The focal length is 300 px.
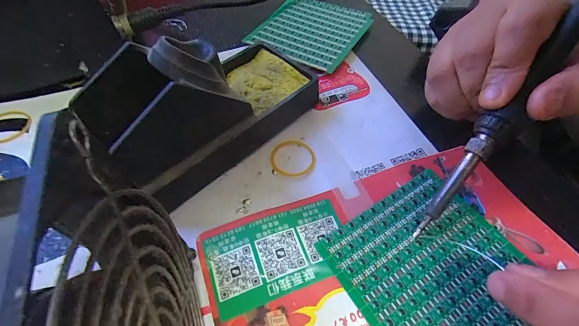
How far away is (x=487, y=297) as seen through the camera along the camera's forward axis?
0.505ft

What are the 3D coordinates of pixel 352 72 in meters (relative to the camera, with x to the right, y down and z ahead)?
(0.056, -0.081, 0.264)

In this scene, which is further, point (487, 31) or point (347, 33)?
point (347, 33)

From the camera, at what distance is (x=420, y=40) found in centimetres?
60.5

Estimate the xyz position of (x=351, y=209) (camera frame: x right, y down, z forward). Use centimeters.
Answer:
(3.9, 2.9, 18.7)

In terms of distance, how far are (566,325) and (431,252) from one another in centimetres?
7.3

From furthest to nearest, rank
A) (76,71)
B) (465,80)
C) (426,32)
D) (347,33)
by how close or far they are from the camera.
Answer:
(426,32), (347,33), (76,71), (465,80)

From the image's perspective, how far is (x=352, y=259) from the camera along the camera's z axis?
0.166 metres

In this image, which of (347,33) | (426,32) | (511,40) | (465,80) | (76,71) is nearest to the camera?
(511,40)

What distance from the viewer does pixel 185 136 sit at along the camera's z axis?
17.7 centimetres

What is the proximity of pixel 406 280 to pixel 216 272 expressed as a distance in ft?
0.339

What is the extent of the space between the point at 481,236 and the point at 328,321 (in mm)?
102

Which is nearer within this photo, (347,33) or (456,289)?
(456,289)

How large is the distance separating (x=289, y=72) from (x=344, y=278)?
0.155m

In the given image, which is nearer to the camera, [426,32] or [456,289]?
[456,289]

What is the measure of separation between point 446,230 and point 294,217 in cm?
9.0

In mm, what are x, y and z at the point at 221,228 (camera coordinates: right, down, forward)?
(-40, 39, 177)

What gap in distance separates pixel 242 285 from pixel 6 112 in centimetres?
23.7

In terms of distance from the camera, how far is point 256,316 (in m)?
0.154

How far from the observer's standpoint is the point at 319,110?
241 millimetres

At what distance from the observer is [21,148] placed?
0.218 m

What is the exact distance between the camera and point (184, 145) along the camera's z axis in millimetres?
179

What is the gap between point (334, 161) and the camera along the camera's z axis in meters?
0.211
